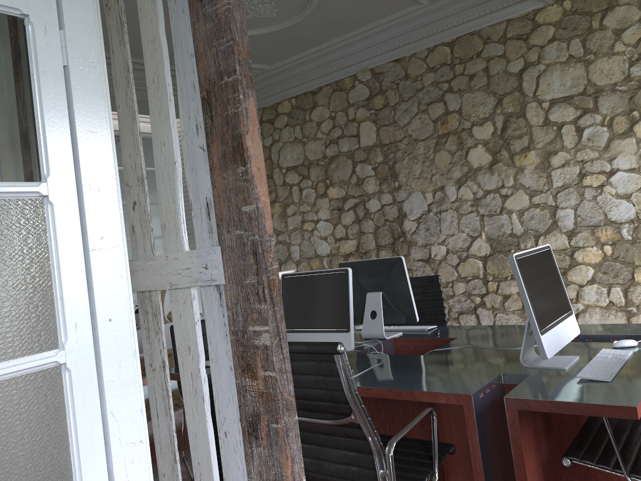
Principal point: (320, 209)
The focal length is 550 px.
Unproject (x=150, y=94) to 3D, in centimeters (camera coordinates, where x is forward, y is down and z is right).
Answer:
(193, -40, -59)

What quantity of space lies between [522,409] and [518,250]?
2.25m

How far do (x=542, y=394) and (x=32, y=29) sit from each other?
1.97 metres

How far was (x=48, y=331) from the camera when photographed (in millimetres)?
1403

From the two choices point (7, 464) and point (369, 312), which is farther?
point (369, 312)

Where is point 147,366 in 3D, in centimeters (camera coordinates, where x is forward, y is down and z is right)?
(200, 57, -63)

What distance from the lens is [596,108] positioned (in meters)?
3.66

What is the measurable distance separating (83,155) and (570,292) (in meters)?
3.37

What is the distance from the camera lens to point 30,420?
1.34m

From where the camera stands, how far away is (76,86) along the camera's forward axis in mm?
1525

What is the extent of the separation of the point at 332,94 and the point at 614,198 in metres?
2.48

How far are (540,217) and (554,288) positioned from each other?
5.31 feet

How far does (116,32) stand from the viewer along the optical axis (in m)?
2.05

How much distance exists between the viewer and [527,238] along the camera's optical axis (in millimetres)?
3977

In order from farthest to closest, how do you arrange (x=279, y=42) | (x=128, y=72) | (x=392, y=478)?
(x=279, y=42) → (x=128, y=72) → (x=392, y=478)

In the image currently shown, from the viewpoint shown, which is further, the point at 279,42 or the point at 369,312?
the point at 279,42

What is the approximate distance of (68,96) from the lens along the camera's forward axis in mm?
1526

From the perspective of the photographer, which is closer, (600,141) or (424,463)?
(424,463)

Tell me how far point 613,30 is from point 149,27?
9.97ft

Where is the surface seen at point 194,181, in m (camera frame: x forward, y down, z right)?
(1.80, -0.09, -0.41)

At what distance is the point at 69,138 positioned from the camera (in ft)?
4.92

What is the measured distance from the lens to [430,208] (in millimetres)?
4452

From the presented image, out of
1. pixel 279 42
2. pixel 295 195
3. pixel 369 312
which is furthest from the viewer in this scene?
pixel 295 195
